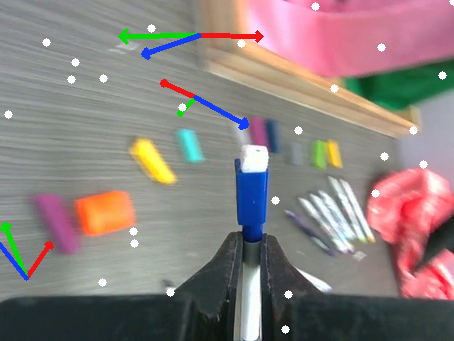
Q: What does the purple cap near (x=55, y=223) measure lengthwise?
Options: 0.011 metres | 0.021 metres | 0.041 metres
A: 0.041 metres
